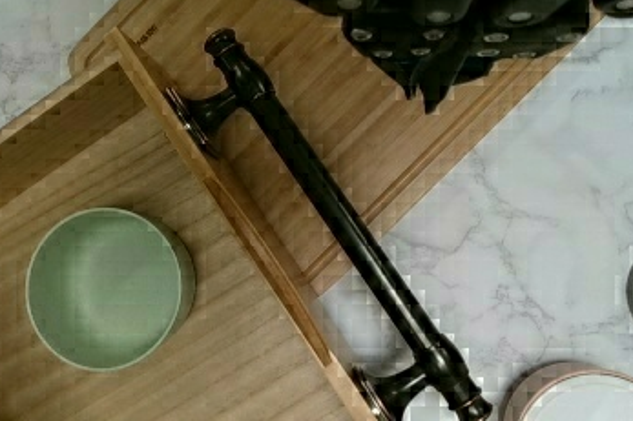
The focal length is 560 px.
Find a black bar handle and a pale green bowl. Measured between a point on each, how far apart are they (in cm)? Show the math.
Black bar handle: pixel (325, 210), depth ≈ 37.7 cm
Pale green bowl: pixel (106, 288), depth ≈ 43.9 cm
Gap in the image plane ≈ 18.0 cm
Depth gap = 43.9 − 37.7 = 6.2 cm
Straight-line distance = √(gap in the image plane² + depth gap²) = √(18.0² + 6.2²) = 19.0 cm
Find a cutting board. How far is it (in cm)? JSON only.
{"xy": [352, 84], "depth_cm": 45.8}
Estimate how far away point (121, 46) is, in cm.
37.7
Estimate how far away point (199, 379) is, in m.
0.44
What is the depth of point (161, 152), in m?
0.45
